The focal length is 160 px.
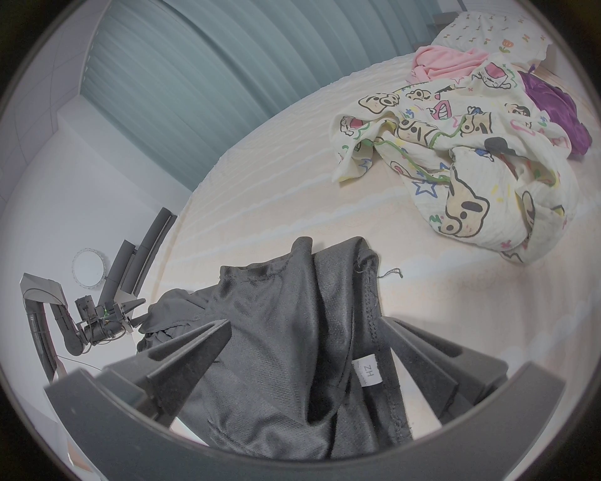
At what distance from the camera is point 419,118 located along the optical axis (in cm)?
12.4

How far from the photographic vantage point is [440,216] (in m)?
0.10

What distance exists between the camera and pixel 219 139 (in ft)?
4.88

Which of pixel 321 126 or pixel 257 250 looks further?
pixel 321 126

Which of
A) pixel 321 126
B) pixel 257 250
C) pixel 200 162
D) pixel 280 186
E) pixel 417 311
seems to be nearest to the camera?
pixel 417 311

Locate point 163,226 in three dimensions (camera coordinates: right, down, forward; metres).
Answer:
(-1.825, -0.192, 1.776)

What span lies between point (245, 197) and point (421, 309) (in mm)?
361

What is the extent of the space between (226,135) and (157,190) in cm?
133.1

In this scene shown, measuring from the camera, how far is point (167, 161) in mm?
1717

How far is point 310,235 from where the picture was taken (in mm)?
181

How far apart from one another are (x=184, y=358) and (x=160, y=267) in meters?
0.67

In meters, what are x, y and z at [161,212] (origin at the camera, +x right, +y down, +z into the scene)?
(-1.880, -0.382, 1.773)

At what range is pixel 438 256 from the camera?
0.10 meters

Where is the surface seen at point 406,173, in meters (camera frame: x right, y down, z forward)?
(0.103, -0.064, 0.133)

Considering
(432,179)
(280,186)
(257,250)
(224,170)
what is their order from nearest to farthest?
(432,179)
(257,250)
(280,186)
(224,170)

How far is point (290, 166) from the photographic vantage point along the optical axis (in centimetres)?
30.7

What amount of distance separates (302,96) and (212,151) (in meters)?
1.22

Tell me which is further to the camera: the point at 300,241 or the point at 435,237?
the point at 300,241

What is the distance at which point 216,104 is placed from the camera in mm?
1143

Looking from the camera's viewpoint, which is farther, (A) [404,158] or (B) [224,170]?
(B) [224,170]

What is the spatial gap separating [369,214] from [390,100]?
128 millimetres

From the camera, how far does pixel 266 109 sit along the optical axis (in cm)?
117.3

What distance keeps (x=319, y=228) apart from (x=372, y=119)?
0.14 metres
